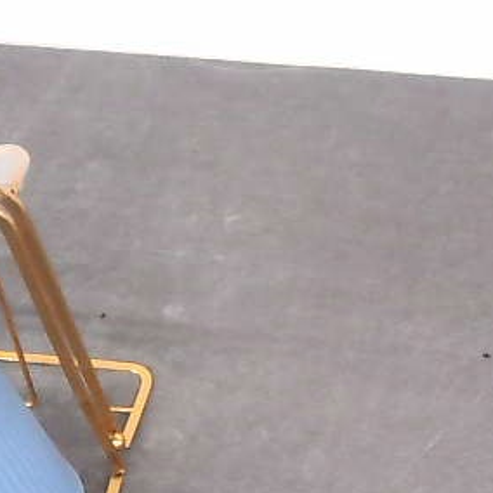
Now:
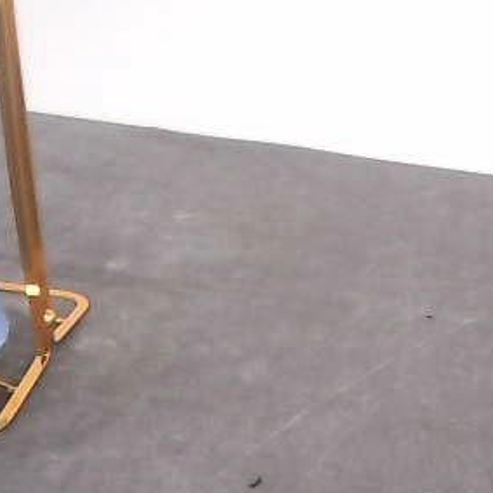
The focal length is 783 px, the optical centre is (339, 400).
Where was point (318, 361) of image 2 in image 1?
[374, 440]
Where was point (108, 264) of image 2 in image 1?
[165, 312]
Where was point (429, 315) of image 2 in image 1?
[486, 352]
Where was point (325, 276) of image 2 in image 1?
[380, 301]
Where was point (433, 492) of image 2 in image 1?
out of view
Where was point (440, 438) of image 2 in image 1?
out of view
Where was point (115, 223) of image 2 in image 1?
[165, 240]
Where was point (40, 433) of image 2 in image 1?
out of view
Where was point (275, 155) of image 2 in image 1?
[324, 89]
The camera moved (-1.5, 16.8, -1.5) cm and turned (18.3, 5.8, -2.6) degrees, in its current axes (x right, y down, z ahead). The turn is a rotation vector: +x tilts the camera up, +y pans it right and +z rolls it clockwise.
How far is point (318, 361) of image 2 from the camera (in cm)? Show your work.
Match in image 1: (374, 440)
Lens distortion: small
With the camera's turn undone = (374, 440) rotated by (-18.3, -5.8, 2.6) degrees = (286, 704)
Parallax in y = 704 − 361 = 343 px
Pixels from centre = 704 − 400 = 304 px
Depth = (focal length × move down − pixels from centre × move ahead) ÷ parallax = (783 × 16.8 − 304 × (-1.5)) ÷ 343 = (13154.4 − (-456)) ÷ 343 = 13610.4 ÷ 343 = 39.7 cm
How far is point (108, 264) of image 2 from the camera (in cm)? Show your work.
Match in image 1: (165, 312)
Lens distortion: small
With the camera's turn undone = (165, 312) rotated by (-18.3, -5.8, 2.6) degrees = (74, 556)
Parallax in y = 556 − 264 = 292 px
Pixels from centre = 556 − 400 = 156 px
Depth = (focal length × move down − pixels from centre × move ahead) ÷ parallax = (783 × 16.8 − 156 × (-1.5)) ÷ 292 = (13154.4 − (-234)) ÷ 292 = 13388.4 ÷ 292 = 45.9 cm
